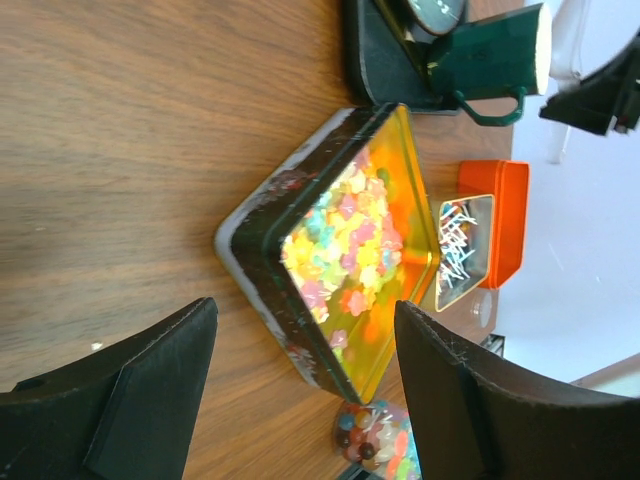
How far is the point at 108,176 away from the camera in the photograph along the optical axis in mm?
180

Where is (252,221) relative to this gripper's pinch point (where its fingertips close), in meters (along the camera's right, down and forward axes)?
(-0.034, -0.037, 0.074)

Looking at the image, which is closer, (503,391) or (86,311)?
(503,391)

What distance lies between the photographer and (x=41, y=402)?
0.184 feet

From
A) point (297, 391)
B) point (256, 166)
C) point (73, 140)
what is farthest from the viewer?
point (297, 391)

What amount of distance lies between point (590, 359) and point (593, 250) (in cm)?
22.1

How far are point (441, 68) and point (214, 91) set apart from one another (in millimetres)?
285

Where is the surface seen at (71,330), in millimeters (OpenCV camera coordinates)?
(-115, 40, 175)

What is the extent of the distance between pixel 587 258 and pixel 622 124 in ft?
1.398

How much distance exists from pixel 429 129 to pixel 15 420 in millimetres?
463

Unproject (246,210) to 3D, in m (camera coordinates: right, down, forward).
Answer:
(-0.048, -0.020, 0.235)

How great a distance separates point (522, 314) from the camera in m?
0.851

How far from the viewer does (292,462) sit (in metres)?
0.314

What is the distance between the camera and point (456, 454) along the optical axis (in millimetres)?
82

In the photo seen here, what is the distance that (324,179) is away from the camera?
0.754ft

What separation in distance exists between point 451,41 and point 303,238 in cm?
27.8

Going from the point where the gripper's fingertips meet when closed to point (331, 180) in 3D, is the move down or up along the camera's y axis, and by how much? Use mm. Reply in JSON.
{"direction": "up", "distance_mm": 61}

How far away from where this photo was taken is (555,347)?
81.6cm

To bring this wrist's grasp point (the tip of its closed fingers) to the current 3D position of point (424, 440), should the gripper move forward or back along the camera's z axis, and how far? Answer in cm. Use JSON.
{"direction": "back", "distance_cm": 4.1}

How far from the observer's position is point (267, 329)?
276 mm

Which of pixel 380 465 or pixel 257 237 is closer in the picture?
pixel 257 237

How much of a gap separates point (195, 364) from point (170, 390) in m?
0.021

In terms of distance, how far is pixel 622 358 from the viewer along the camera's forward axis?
0.746 metres

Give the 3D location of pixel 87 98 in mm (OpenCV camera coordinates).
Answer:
(-105, -64, 170)

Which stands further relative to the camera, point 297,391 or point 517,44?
point 517,44

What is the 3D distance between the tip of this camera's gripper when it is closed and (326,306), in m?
0.168

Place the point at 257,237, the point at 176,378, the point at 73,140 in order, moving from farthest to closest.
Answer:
1. the point at 257,237
2. the point at 73,140
3. the point at 176,378
